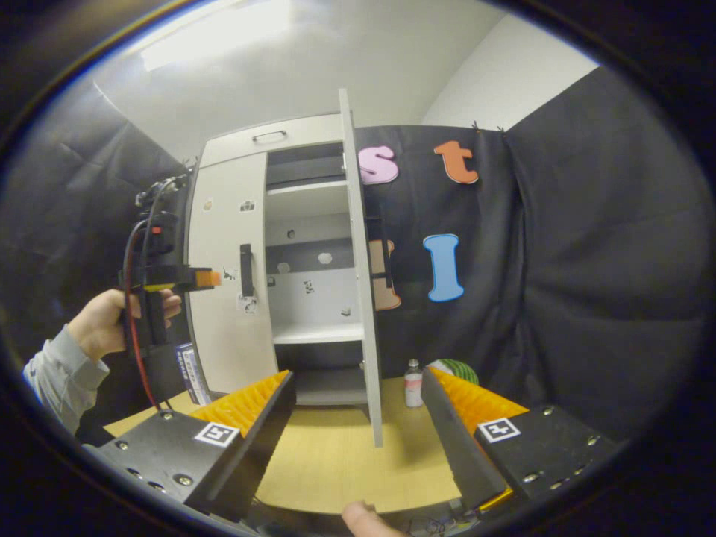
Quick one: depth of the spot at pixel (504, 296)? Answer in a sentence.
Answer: The spot at pixel (504, 296) sits about 98.4 centimetres away.
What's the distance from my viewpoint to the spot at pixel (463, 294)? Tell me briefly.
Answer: Close to 100.2 centimetres.
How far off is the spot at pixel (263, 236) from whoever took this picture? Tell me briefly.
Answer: Roughly 60.5 centimetres from the viewpoint.
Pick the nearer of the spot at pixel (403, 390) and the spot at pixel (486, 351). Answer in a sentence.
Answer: It looks like the spot at pixel (403, 390) is nearer.
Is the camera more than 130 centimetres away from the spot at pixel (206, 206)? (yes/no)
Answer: no
